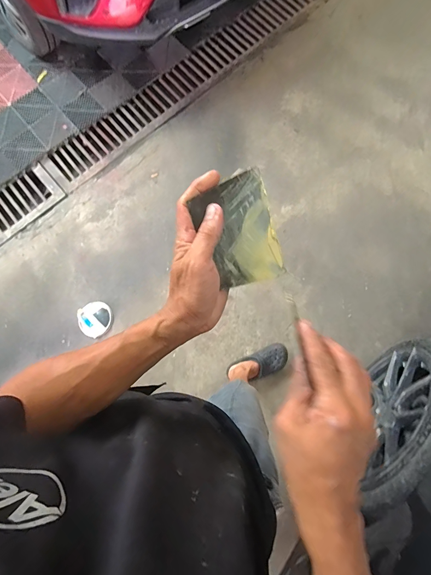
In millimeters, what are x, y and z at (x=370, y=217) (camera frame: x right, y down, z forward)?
(735, -332, 1493)

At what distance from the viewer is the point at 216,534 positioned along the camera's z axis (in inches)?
10.74

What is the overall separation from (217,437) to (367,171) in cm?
155.9

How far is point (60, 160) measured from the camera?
5.582 feet

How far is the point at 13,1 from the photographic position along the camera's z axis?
1545 mm

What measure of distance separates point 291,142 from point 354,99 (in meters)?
0.42

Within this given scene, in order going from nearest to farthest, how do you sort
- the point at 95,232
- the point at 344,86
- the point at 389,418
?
the point at 389,418
the point at 95,232
the point at 344,86

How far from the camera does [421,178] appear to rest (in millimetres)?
1533

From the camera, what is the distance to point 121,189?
1582mm

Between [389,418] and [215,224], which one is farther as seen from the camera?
[389,418]

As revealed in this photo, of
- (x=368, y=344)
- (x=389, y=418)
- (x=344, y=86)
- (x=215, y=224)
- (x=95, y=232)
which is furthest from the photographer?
(x=344, y=86)

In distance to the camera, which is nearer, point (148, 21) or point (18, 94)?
point (148, 21)

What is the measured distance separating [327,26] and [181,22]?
3.009 ft

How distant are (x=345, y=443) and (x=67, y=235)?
1564mm

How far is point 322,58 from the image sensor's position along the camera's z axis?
5.699ft

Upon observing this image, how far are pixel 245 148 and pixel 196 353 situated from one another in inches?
40.62

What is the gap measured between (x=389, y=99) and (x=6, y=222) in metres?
2.10

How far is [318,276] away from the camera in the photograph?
1425 mm

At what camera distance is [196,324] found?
0.32 meters

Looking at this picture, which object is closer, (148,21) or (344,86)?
(148,21)

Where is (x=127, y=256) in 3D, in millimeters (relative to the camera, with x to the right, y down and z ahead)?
(-412, -147, 1464)

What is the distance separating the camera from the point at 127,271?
1.45m

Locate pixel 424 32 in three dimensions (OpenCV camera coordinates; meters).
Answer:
(1.158, -1.416, 1.742)
